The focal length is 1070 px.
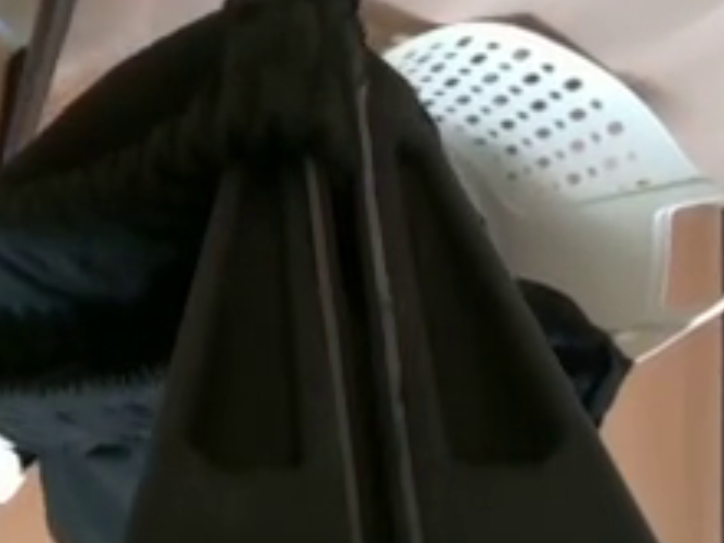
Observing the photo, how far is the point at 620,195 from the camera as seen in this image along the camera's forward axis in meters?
1.271

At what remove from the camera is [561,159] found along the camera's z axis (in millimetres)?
1322

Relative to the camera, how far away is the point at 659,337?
1.128 m

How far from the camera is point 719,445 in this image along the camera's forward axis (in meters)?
1.570

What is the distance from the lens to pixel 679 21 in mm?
1071

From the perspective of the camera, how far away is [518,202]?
140.3 centimetres
